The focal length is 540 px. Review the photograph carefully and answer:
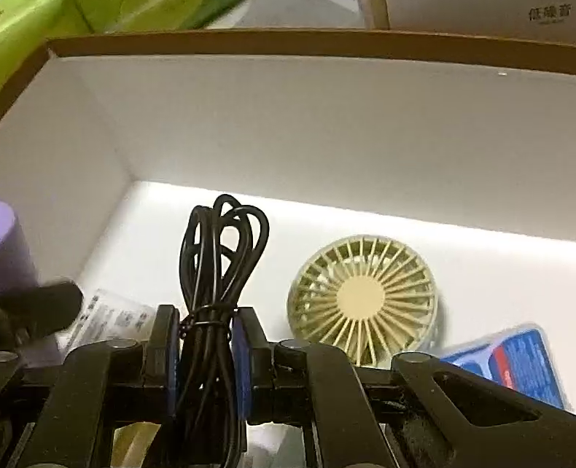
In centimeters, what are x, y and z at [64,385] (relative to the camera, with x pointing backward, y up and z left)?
(-7.8, -2.4, 3.4)

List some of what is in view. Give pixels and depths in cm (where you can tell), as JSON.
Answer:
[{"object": "bundled black cable", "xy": [218, 262]}, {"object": "small yellow fan", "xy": [364, 302], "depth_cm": 21.9}]

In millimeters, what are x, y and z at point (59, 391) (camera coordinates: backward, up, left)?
(-76, -25, 34)

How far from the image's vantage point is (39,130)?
253 mm

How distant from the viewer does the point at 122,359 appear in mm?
92

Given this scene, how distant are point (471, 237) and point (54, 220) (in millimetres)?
216

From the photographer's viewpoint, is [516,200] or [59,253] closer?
[516,200]

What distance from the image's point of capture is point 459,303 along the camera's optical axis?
0.244 meters

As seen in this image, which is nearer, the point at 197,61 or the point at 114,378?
the point at 114,378

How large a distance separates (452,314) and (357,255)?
5.4 cm

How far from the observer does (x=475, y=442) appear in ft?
0.221

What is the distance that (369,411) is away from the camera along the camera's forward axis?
0.078 m

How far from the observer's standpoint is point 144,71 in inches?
9.44

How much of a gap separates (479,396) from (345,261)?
0.149m

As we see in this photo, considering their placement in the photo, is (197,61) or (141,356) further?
(197,61)

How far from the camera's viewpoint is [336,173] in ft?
0.852

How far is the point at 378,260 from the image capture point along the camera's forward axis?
0.750 feet

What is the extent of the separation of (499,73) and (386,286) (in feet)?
0.311
